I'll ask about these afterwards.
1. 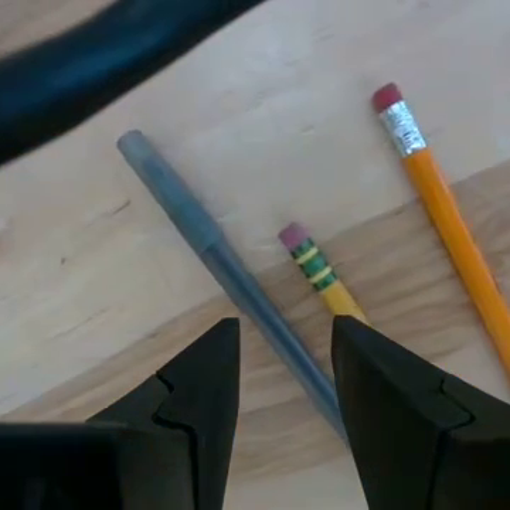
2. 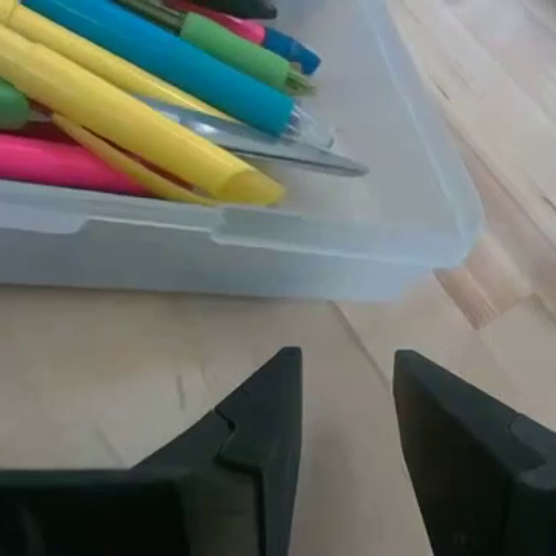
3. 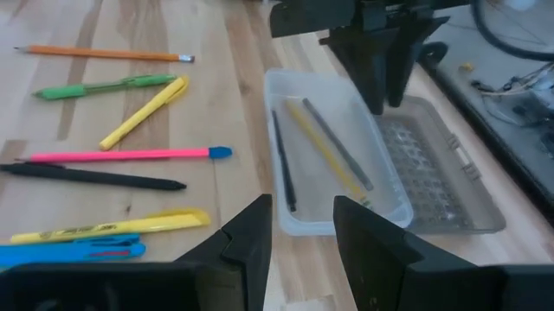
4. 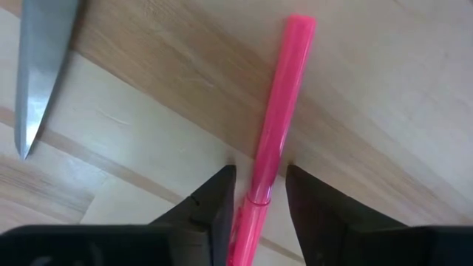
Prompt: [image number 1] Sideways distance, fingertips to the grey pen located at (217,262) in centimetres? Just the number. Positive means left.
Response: 1.9

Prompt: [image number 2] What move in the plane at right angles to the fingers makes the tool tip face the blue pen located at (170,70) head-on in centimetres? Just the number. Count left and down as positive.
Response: 4.2, -6.1

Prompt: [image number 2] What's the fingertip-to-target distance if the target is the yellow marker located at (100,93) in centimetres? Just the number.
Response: 7.7

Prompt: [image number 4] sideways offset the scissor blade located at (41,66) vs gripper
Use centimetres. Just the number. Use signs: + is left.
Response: 7.2

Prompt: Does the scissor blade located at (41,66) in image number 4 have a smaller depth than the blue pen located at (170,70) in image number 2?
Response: yes

